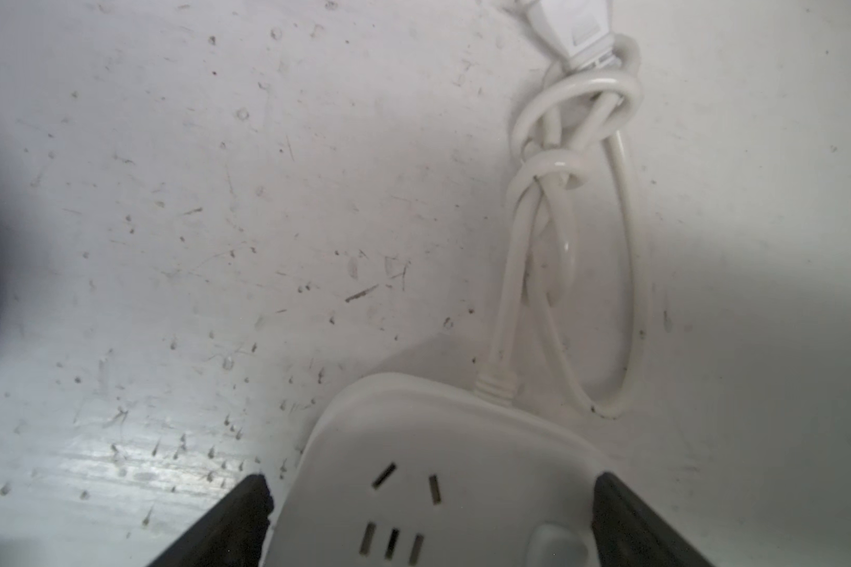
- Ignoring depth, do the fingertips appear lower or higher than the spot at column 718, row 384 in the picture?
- lower
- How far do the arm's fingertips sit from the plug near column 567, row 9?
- 14.7 centimetres
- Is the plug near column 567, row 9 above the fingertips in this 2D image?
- yes
